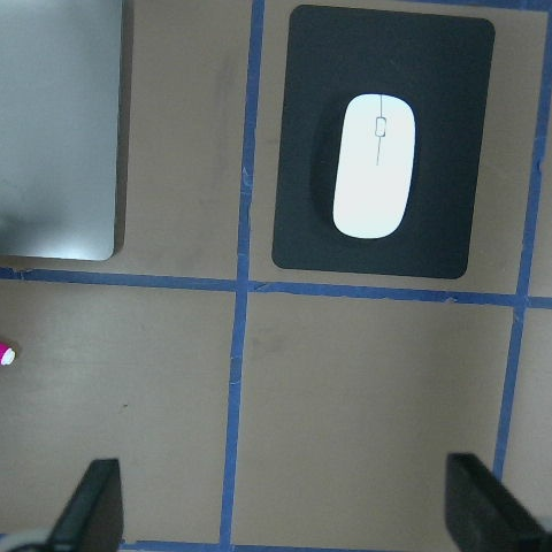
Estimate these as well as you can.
Can you see if the mouse located at (377, 138) is left of the fingertips? Reply YES or NO. Answer: NO
Compute the distance along the gripper's forward axis from the finger tips to the mouse located at (377, 138). Tell me briefly. Answer: About 269 millimeters along the axis.
In the image, to point at the mouse located at (377, 138), up or down for the end effector? Tell me briefly. Answer: I'd say up.
